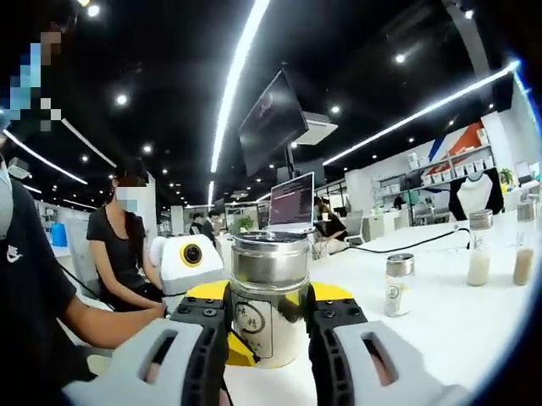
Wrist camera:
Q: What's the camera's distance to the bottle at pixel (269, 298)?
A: 0.082 m
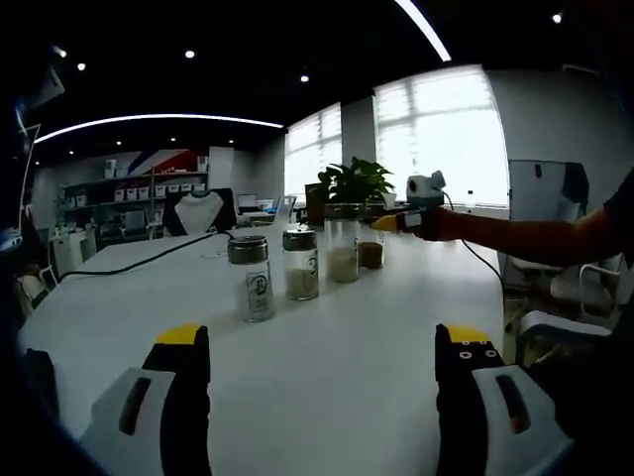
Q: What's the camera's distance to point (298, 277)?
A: 0.256 m
